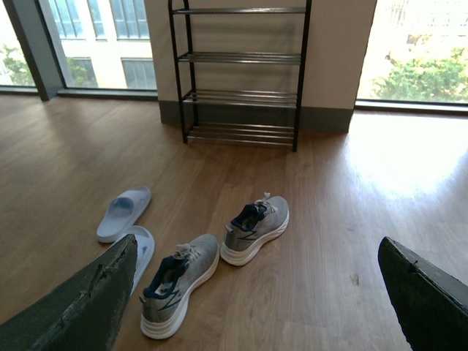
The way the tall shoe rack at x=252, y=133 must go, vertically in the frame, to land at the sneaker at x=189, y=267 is down.
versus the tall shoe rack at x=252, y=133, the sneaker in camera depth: closer
